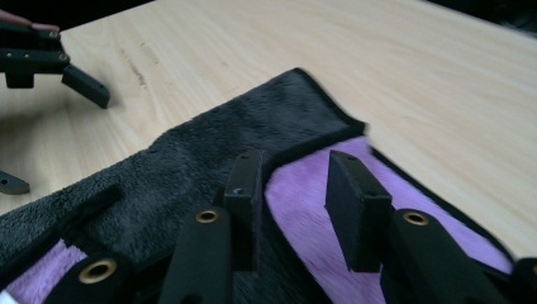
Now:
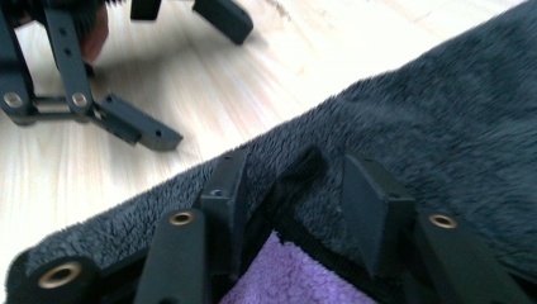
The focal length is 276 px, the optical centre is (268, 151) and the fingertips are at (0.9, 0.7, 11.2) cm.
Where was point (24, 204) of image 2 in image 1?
out of view
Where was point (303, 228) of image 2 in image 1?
[88, 237]
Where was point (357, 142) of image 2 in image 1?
[145, 181]
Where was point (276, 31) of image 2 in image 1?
[134, 97]
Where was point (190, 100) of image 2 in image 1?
[52, 152]
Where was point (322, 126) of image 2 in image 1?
[124, 171]
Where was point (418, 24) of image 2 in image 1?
[225, 96]
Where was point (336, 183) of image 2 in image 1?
[130, 208]
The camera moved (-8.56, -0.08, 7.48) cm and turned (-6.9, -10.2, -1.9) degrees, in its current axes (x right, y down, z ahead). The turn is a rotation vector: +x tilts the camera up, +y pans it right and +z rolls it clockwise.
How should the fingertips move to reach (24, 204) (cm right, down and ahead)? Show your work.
Same point in image 1: out of view, so can't triangulate
Depth by eye ~ 16.0 cm
Right of the camera = (x - centre x) * depth / focal length = (24 - 268) * 16.0 / 276 = -14.1 cm
Down from the camera = (y - centre y) * depth / focal length = (204 - 151) * 16.0 / 276 = 3.1 cm
Offset = (right, down, depth) - fingertips = (-14.1, 3.1, 16.0) - (0.9, 0.7, 11.2) = (-15.0, 2.4, 4.8) cm
Between the fingers? no
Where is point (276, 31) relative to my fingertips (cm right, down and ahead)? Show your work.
Same point in image 1: (134, 97)
Lens distortion: small
Without the rotation = (134, 97) rotated by (6.9, 10.2, 1.9) degrees = (190, 63)
Parallax in x = 190 - 276 = -86 px
Pixels from centre = 190 - 268 = -78 px
Depth = (focal length * move right - pixels from centre * move ahead) / parallax = (276 * (-8.56) - (-78) * 7.48) / (-86) = (-2362.56 - (-583.44)) / (-86) = -1779.12 / (-86) = 20.7 cm
Right of the camera = (x - centre x) * depth / focal length = (276 - 268) * 20.7 / 276 = 0.6 cm
Down from the camera = (y - centre y) * depth / focal length = (31 - 151) * 20.7 / 276 = -9.0 cm
Offset = (right, down, depth) - fingertips = (0.6, -9.0, 20.7) - (0.9, 0.7, 11.2) = (-0.3, -9.7, 9.5) cm
Between the fingers? no
